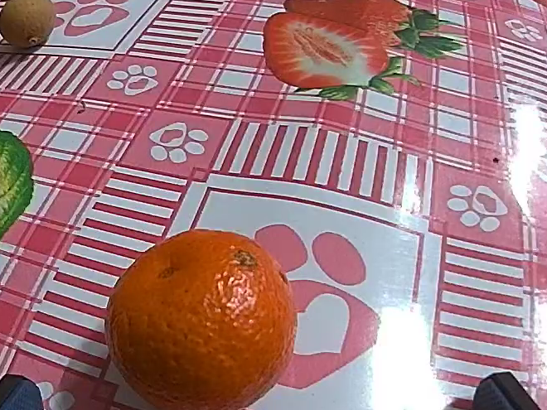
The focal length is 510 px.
lens-to-orange seen at (200, 315) distance (cm) ... 8.9
gripper opening for the orange seen at (200, 315) (cm) ... 3.7
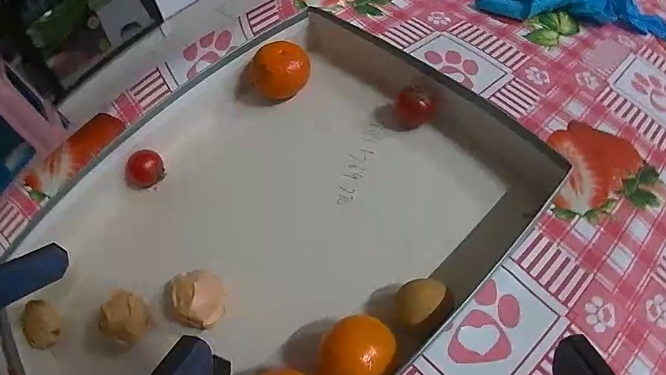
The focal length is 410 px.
lens-to-shallow white tray distance (cm) ... 21.6
gripper opening for the cherry tomato seen at (415, 107) (cm) ... 2.5
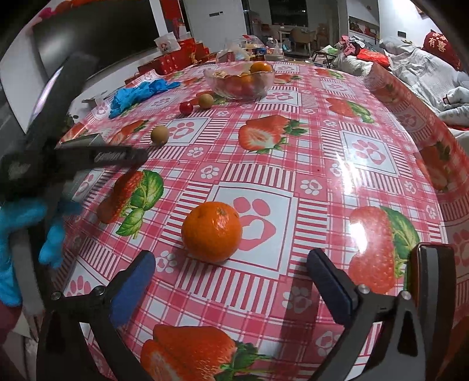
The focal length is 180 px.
lens-to-orange seen at (212, 230) distance (cm) ... 9.8
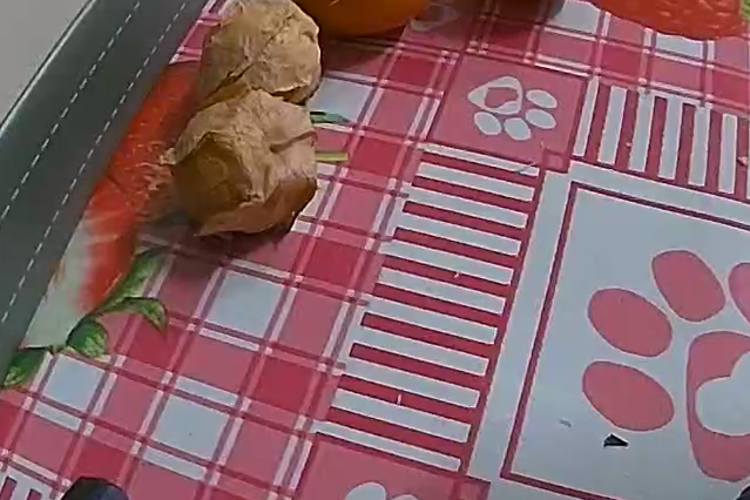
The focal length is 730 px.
lens-to-tan wrinkled nut seen at (243, 159) distance (cm) ... 12.1
